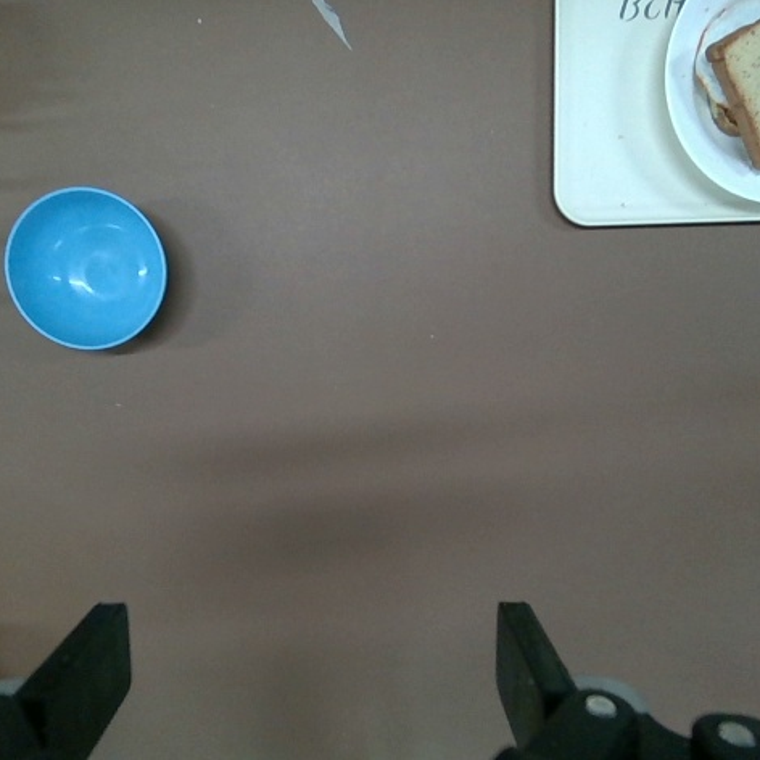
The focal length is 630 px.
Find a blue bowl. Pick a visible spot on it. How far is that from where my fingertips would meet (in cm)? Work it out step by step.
Where the fingertips would meet: at (315, 616), depth ≈ 16.4 cm
Blue bowl: at (87, 268), depth ≈ 55.7 cm
Ahead = object depth - fingertip depth = 55.7 - 16.4 = 39.3 cm
Right of the fingertips ≈ -22.9 cm
Down from the fingertips ≈ -16.3 cm
Distance = √(ahead² + right² + down²) = √(39.3² + (-22.9)² + (-16.3)²) = 48.3 cm
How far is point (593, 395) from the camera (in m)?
0.598
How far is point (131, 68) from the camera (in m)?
0.548
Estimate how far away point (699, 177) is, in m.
0.574
